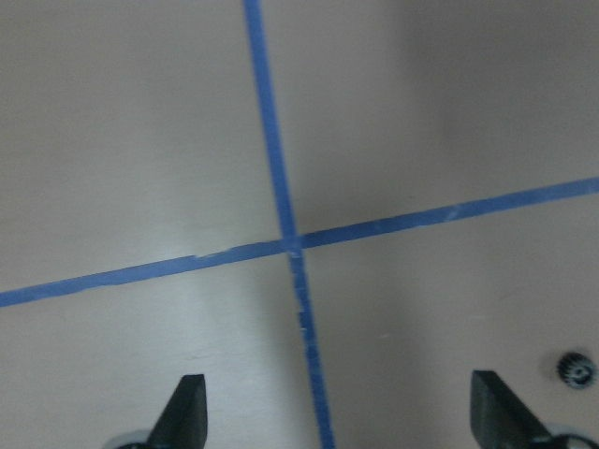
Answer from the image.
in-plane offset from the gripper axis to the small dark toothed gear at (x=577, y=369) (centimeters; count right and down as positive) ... (16.8, 5.2)
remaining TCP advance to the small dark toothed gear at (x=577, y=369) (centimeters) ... 12.2
